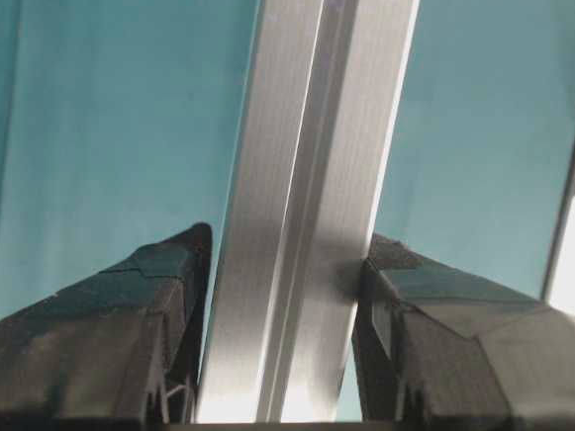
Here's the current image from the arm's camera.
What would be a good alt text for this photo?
A long silvery-grey bar between two dark gripper fingers, against a teal background.
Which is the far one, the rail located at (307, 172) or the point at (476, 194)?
The point at (476, 194) sits farther back.
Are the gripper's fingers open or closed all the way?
The fingers are open, with a gap between them.
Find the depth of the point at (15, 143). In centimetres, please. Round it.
Around 51 centimetres.
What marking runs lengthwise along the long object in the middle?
A darker grey stripe or groove runs along its length.
